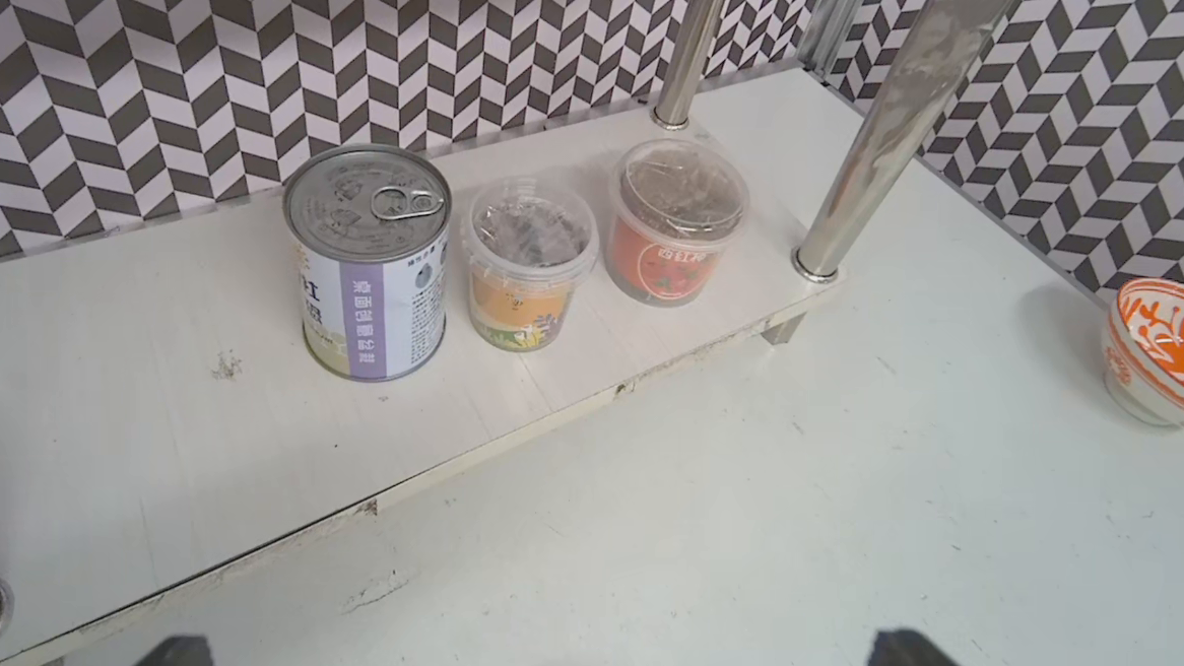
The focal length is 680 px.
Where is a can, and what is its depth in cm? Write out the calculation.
Position in the image: (365, 204)
Edge pixels: (298, 263), (446, 263)
Apparent size = 446 - 298 = 148 px
Actual size: about 6.5 cm
Distance = focal length * actual size / apparent size = 680 * 6.5 / 148 = 29.9 cm
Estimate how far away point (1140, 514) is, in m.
0.435
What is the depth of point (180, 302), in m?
0.354
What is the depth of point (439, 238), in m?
0.306
